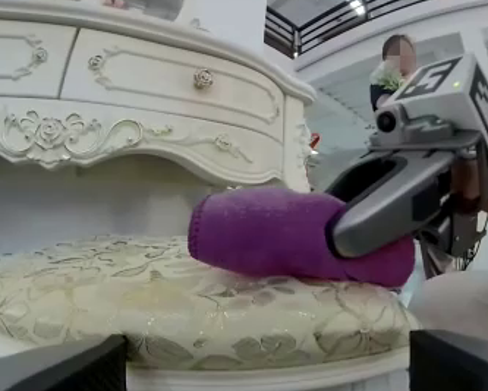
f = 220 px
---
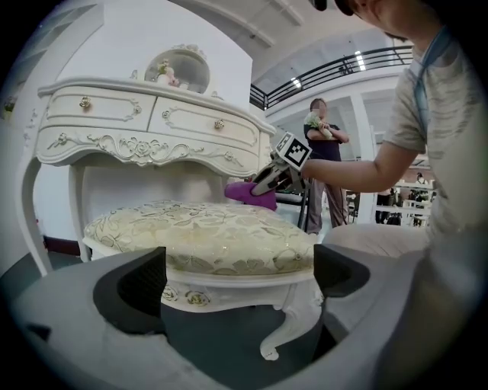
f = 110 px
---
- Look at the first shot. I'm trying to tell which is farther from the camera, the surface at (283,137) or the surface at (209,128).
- the surface at (283,137)
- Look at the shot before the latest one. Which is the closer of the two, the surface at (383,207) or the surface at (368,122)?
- the surface at (383,207)
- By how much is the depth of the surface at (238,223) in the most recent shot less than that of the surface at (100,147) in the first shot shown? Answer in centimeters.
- 13.6 cm
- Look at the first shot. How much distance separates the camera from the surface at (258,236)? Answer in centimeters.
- 10.7 cm
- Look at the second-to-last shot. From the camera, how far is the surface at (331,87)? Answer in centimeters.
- 335.5 cm
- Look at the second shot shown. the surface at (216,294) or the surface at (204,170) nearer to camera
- the surface at (216,294)
